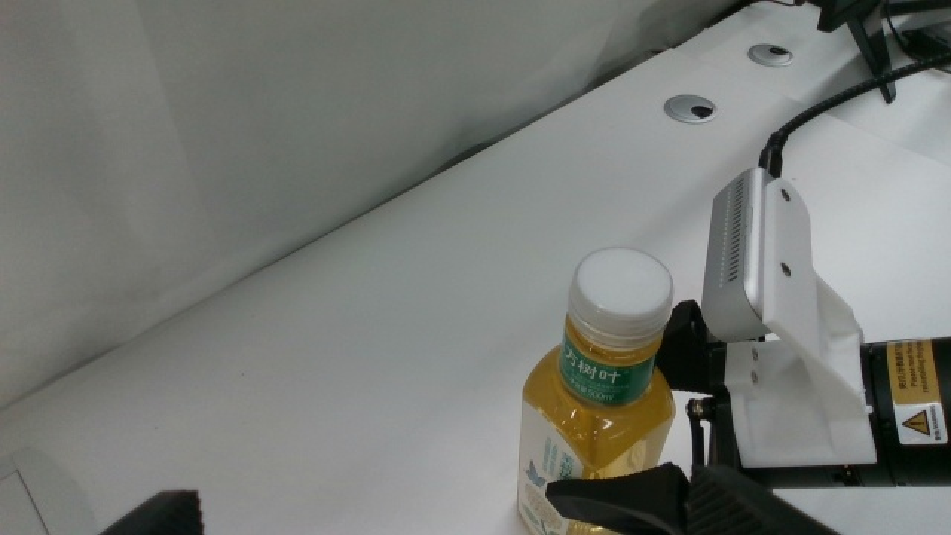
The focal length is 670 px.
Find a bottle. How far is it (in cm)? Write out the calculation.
Pixel: (604, 409)
Edges: (523, 388), (670, 396)
Apparent size = √((670 − 523)² + (396 − 388)²) = 147 px
Actual size ≈ 6.0 cm
Depth = focal length × actual size / apparent size = 670 × 6.0 / 147 = 27.3 cm
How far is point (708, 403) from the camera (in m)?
0.261
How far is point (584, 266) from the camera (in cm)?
23.4
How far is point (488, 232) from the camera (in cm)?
51.8
